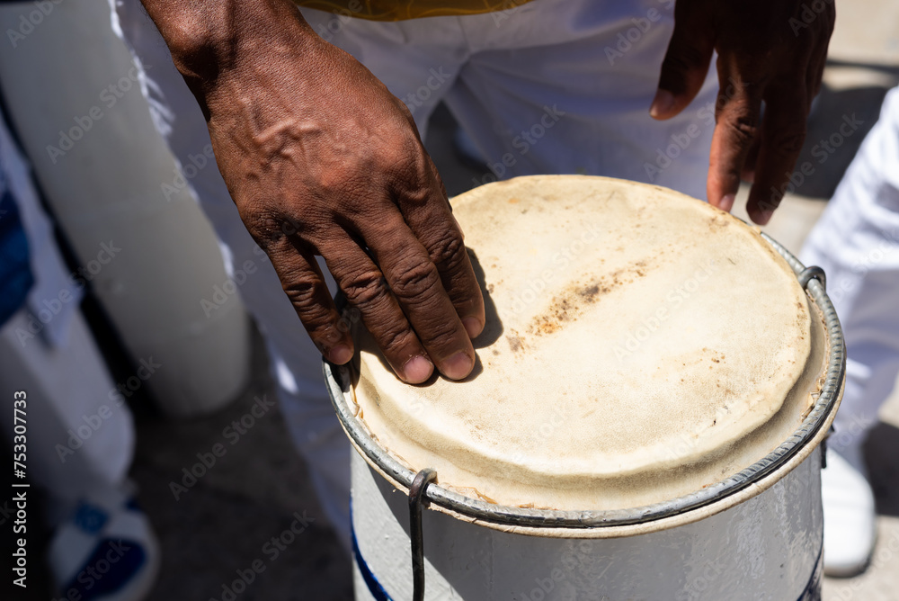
1. Before I do anything, I need to know how wide the drumhead at (605, 352) is.
Approx. 27.5 cm
2. the depth at the white sneaker at (846, 517)?
Approx. 112.4 cm
3. From the drumhead at (605, 352), how far is the white sneaker at (846, 517)?
Approx. 62.6 cm
